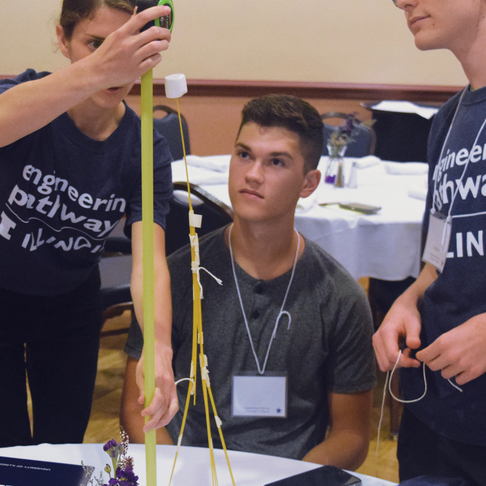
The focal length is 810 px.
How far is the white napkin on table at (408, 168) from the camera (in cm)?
356.4
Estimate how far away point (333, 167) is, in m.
3.260
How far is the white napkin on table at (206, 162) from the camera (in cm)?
344.7
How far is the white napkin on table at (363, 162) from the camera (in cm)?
351.2
